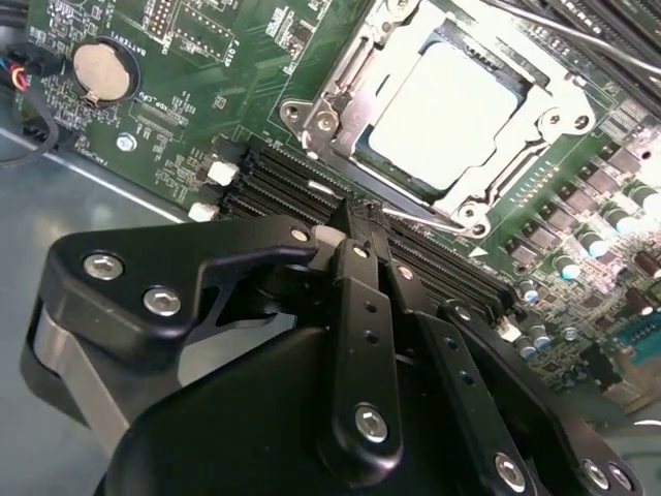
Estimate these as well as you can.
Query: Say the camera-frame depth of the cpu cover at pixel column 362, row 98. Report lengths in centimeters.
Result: 14.6
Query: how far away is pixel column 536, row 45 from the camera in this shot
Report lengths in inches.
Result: 5.5
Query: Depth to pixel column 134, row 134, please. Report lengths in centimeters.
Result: 16.5
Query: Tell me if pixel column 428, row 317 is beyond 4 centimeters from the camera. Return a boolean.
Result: True
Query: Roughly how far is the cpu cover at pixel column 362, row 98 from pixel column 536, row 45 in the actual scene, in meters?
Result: 0.062
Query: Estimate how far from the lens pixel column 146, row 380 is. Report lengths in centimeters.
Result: 6.7
